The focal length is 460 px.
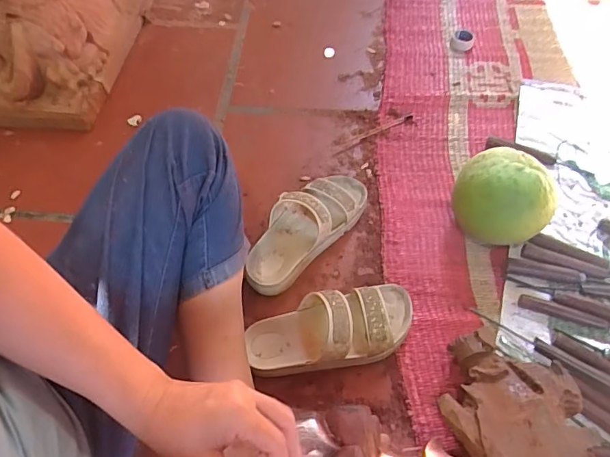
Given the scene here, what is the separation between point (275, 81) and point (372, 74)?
189mm

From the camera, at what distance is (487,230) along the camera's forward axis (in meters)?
0.65

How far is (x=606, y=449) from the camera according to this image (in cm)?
51.9

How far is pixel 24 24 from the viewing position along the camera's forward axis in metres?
0.76

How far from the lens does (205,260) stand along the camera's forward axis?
50.1 cm

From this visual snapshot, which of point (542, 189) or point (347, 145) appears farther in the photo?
point (347, 145)

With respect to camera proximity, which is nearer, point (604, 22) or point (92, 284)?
point (92, 284)

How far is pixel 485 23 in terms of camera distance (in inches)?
37.39

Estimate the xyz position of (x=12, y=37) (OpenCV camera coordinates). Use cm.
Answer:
(-48.5, -31.8, 76.7)

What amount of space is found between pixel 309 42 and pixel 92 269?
696 mm

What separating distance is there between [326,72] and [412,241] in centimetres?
40.6

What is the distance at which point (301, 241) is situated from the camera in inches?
25.95

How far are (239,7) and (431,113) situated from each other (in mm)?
522

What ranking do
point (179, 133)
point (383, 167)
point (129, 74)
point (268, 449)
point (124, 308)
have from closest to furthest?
point (268, 449) → point (124, 308) → point (179, 133) → point (383, 167) → point (129, 74)

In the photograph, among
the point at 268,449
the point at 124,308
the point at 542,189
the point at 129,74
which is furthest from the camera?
the point at 129,74

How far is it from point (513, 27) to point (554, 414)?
0.78 meters

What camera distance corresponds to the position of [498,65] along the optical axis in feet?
2.90

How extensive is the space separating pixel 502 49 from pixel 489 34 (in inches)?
1.97

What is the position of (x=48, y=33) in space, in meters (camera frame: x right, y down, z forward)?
(-0.432, -0.329, 0.778)

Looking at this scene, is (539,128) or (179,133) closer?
(179,133)

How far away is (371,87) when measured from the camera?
876 millimetres

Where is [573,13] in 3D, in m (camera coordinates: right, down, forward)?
(0.558, -0.447, 0.962)

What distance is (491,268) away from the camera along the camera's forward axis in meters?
0.66
